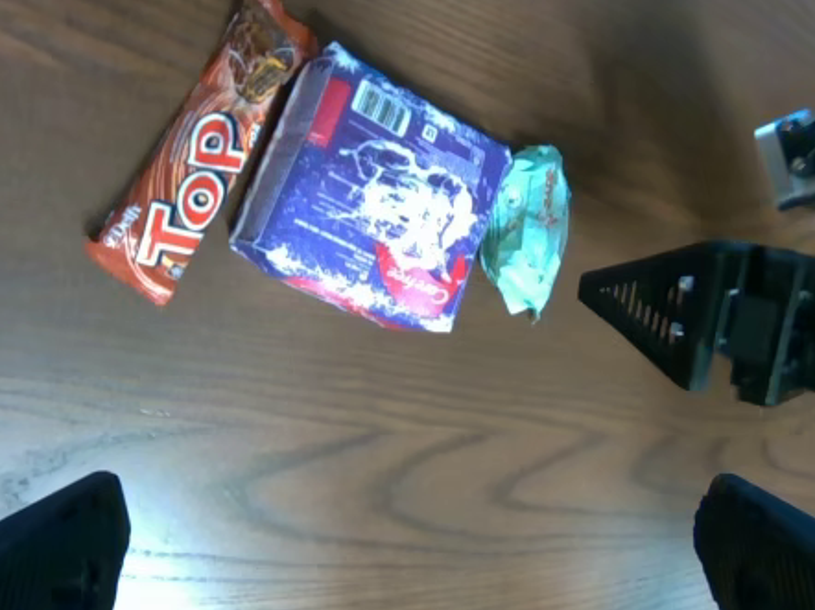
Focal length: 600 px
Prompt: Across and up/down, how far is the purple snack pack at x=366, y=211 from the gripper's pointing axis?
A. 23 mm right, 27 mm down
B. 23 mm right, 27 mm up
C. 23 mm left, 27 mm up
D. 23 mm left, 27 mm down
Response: D

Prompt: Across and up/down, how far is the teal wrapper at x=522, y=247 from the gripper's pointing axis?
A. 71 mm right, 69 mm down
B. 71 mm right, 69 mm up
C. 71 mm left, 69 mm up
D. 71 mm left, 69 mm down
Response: A

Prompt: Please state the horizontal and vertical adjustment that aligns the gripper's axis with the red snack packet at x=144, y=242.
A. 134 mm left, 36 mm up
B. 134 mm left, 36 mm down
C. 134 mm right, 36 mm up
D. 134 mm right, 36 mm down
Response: B

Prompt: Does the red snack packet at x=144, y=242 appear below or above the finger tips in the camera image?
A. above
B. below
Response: A

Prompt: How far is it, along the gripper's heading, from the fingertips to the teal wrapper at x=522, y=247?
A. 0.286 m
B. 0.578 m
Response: A

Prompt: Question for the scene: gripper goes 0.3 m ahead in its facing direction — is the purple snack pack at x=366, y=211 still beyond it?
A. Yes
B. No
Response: B

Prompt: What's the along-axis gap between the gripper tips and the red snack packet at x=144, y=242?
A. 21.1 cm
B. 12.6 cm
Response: A

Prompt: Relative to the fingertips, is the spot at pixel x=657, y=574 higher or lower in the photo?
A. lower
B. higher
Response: A

